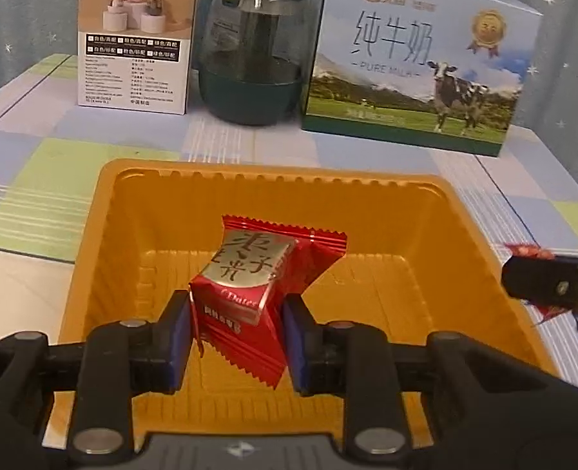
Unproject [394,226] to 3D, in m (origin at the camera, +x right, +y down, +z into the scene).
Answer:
(0.085, -0.006, 0.383)

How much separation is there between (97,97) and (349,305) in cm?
38.0

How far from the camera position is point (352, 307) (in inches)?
13.69

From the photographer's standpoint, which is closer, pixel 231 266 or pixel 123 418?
pixel 123 418

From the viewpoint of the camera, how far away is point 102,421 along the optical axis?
66mm

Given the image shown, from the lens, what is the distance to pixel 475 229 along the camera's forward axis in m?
0.336

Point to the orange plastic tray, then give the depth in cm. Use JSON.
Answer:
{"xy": [465, 229], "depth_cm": 33.7}

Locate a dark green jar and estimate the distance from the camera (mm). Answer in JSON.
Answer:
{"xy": [252, 55], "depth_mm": 492}

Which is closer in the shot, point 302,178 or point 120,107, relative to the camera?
point 302,178

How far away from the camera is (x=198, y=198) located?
34.2 centimetres

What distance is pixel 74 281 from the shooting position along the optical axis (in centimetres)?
23.6

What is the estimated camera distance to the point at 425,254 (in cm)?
37.5

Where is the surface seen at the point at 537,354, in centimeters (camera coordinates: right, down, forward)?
(14.8, 7.3, 25.3)

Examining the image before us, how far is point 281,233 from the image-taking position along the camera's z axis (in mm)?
159

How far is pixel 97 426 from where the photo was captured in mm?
64

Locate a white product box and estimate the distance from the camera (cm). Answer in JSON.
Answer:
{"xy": [140, 29], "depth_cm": 47.4}

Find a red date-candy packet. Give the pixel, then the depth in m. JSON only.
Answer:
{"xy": [246, 294], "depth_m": 0.139}

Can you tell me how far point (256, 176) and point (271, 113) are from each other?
21.7cm

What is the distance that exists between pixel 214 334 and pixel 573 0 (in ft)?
2.701

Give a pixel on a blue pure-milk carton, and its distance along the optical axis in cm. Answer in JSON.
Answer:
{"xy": [420, 62], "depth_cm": 51.5}

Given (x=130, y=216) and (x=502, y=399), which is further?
(x=130, y=216)
